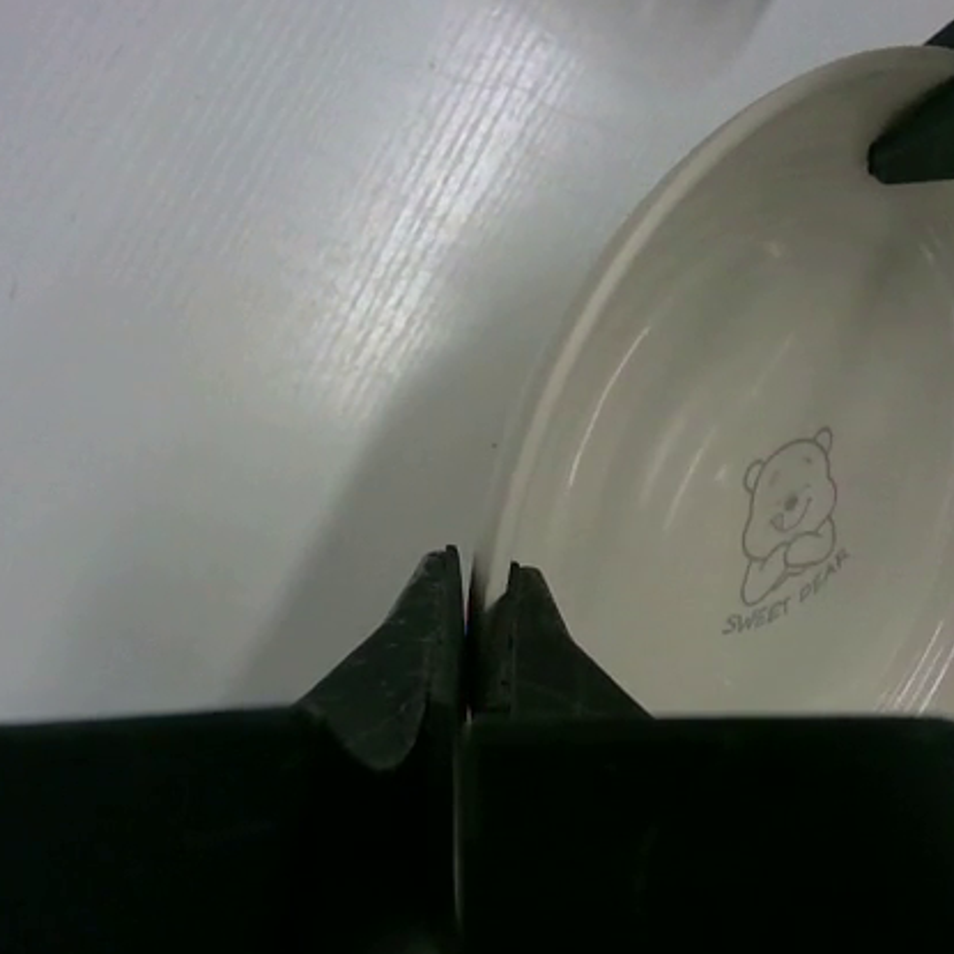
What lateral correction lines the TCP up with the cream plate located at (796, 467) (inches)?
2.5 to the right
how far in front of the tool tip is the cream plate, along the approach
I need it in inches. Digits only.
2.0
